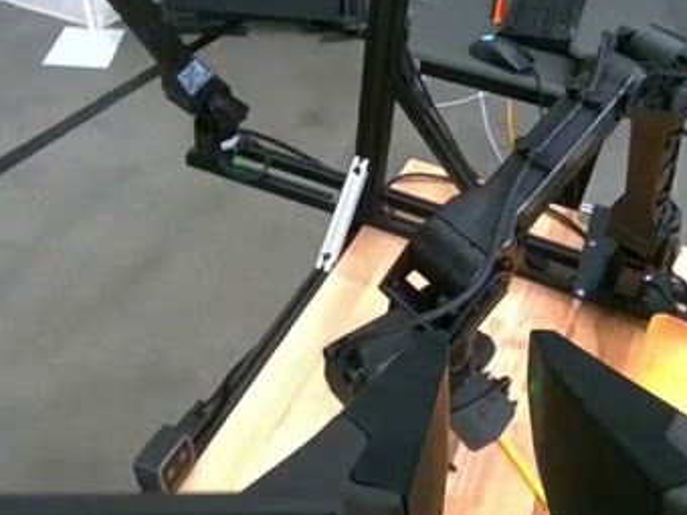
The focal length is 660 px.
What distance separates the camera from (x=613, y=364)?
0.771 meters

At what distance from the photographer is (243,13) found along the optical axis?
3.342 meters

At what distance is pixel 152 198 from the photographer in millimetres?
2326

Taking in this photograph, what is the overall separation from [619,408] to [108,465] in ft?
5.475

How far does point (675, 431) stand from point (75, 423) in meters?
1.764

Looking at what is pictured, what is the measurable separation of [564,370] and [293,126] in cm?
271.9

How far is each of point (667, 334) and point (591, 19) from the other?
0.704 m

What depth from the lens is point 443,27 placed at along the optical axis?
1.327m

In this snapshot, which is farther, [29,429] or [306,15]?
[306,15]

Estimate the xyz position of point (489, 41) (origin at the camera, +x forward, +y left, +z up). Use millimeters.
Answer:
(1212, -280, 413)

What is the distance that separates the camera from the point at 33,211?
224.8 centimetres

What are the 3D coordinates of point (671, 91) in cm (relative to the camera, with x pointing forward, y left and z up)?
(51.5, -27.6, 14.0)

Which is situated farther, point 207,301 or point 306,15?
point 306,15

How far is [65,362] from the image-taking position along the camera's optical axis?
179.0 cm

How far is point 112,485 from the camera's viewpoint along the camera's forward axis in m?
1.539

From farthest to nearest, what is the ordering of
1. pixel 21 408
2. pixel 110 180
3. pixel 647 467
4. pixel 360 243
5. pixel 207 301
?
pixel 110 180 > pixel 207 301 > pixel 21 408 > pixel 360 243 > pixel 647 467

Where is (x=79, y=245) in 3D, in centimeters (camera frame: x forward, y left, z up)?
(213.2, 79.9, 3.9)

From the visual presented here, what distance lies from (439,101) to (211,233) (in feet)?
4.182

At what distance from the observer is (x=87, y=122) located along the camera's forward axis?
2662 millimetres

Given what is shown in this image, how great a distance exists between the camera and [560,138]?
0.498 meters

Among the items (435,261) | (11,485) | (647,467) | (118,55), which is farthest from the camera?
(118,55)

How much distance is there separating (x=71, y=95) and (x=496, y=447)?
2.652 meters

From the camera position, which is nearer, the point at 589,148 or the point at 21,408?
the point at 589,148
